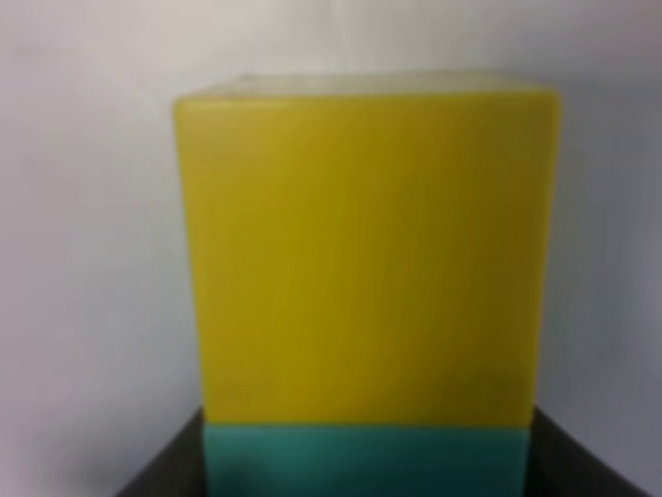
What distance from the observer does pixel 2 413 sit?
0.453ft

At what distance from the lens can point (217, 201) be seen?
83 millimetres

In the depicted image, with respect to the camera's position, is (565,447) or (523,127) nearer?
(523,127)

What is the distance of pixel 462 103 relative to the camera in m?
0.08

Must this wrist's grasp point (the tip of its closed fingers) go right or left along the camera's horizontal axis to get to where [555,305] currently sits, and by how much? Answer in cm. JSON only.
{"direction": "right", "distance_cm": 4.4}

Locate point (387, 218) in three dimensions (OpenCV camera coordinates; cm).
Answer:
(0.7, -0.4, 8.3)

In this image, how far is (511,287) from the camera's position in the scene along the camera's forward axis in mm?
86

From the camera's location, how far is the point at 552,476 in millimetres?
107

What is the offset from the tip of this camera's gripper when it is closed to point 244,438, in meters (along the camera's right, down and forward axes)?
(-0.016, -0.001, -0.023)

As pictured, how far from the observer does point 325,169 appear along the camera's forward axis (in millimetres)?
80

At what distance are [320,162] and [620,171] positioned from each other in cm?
7.0

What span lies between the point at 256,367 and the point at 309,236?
0.02 metres

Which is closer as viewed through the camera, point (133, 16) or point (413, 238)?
point (413, 238)

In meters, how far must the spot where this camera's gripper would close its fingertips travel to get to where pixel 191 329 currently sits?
0.04

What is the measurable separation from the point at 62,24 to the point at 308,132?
0.06 m

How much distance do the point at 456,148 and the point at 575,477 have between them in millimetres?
63

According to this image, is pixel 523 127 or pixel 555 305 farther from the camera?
pixel 555 305

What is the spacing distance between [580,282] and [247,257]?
7.6 centimetres

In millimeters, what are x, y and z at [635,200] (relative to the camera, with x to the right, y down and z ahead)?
(58, -9, 123)

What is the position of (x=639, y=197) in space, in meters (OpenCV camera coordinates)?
(0.059, -0.010, 0.123)

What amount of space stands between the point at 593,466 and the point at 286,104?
0.08 metres

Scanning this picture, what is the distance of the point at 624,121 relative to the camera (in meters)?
0.12

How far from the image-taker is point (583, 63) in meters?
0.12

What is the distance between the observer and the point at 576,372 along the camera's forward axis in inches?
5.37
